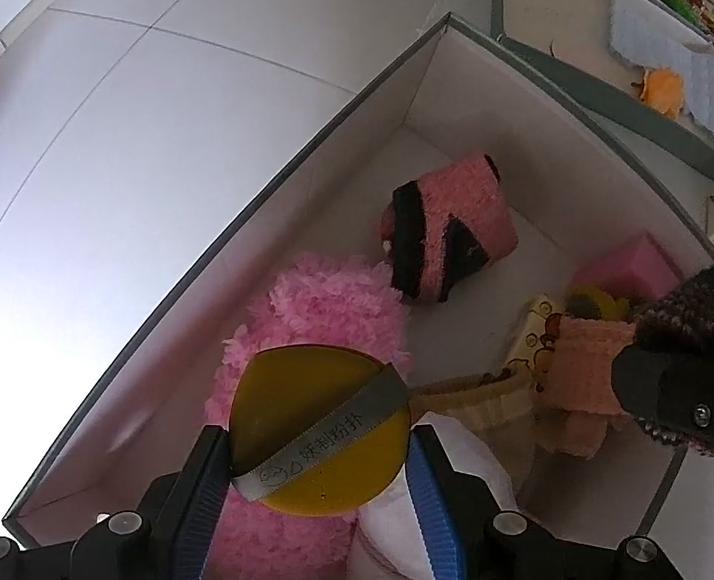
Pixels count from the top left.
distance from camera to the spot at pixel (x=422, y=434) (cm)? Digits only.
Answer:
10.8
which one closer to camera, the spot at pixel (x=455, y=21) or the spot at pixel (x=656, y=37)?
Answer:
spot at pixel (x=455, y=21)
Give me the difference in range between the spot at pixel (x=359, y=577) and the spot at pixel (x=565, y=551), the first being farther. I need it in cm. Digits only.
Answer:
9.8
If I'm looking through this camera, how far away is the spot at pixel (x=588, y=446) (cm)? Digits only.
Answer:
19.0
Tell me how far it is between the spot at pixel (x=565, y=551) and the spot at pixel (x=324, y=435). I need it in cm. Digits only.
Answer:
5.9
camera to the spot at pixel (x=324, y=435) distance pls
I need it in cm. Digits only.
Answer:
10.1
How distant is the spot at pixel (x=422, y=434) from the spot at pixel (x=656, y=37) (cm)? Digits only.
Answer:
52.1
